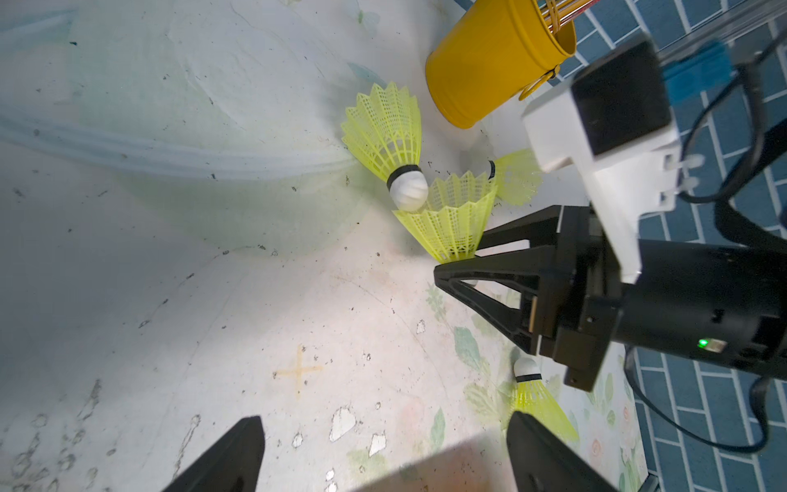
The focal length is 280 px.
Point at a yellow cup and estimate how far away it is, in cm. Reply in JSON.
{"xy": [498, 55], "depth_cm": 25.4}
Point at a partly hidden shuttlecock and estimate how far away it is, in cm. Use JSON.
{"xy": [381, 127], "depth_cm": 20.7}
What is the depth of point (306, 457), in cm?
17.8
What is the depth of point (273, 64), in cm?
20.3
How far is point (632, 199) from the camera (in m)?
0.113
